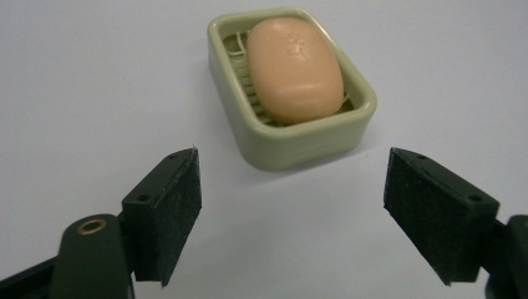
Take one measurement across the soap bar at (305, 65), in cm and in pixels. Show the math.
Physical size ≈ 5.5 cm
Endpoints: (251, 79), (336, 58)
Apparent size = √((336 − 251)² + (79 − 58)²) = 88 px
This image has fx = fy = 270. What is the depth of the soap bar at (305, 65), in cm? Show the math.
Depth = focal length × physical size ÷ apparent size = 270 × 5.5 ÷ 88 = 16.9 cm
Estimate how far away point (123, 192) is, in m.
0.152
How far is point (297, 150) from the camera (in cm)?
15.4
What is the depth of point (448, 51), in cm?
24.7
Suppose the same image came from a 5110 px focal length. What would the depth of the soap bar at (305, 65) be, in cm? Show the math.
Depth = focal length × physical size ÷ apparent size = 5110 × 5.5 ÷ 88 = 319.4 cm
